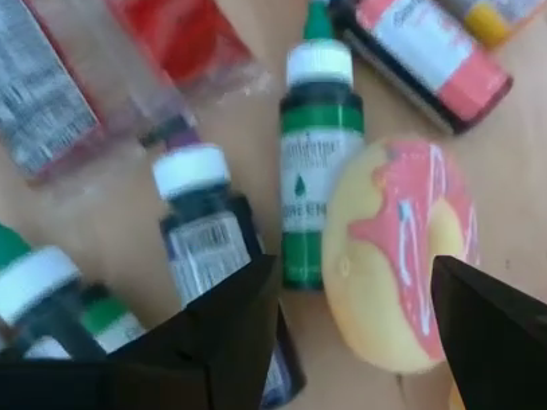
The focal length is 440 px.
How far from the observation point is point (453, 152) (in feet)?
0.65

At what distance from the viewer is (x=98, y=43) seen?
6.86 inches

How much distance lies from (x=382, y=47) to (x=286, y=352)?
0.13 metres

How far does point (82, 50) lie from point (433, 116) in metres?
0.15

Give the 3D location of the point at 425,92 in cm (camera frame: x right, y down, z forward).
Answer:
(6.5, -4.8, 18.0)

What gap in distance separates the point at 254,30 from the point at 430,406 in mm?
184

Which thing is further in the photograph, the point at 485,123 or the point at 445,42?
the point at 485,123

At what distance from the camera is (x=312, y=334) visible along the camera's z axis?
18.4cm

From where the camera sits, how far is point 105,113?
169mm

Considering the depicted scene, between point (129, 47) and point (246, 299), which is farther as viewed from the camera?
point (129, 47)

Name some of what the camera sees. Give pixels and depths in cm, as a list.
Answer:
- doughnut (402, 256): 13.7 cm

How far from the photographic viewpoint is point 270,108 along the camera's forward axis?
194 millimetres

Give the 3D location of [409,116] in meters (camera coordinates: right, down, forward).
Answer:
(0.064, -0.042, 0.198)

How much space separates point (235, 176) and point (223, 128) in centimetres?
2.2

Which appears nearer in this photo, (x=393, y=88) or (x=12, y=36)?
(x=12, y=36)

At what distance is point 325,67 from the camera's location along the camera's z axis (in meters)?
0.17

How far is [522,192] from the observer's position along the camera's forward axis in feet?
0.65

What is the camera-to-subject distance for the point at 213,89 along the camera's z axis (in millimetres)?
177
